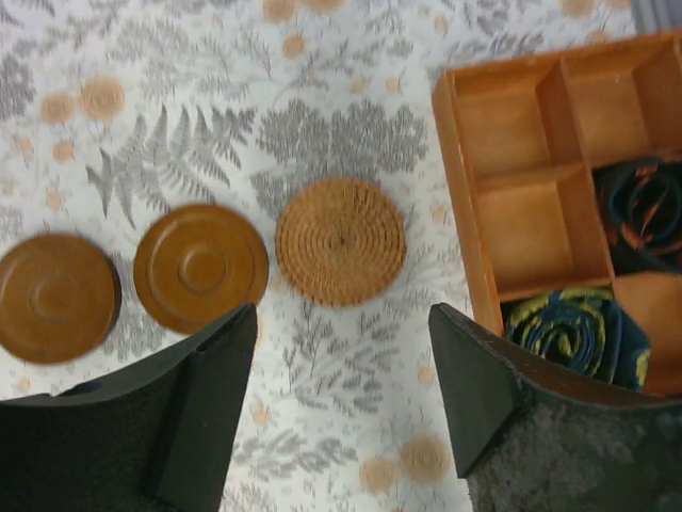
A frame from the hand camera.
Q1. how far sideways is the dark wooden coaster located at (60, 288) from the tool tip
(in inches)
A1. Left: 9.3 inches.

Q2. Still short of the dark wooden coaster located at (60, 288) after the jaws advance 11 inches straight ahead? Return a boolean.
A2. False

